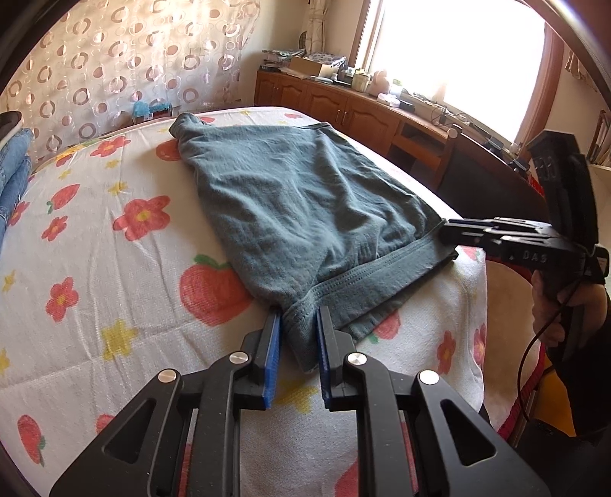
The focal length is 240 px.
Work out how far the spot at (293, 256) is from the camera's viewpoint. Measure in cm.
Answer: 14.7 cm
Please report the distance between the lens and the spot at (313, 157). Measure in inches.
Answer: 9.9 in
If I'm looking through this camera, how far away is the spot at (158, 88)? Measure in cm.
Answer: 123.5 cm
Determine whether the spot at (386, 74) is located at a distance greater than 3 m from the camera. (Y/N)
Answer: N
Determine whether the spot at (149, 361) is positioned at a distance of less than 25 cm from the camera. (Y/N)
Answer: Y
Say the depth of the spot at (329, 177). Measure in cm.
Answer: 22.5 cm
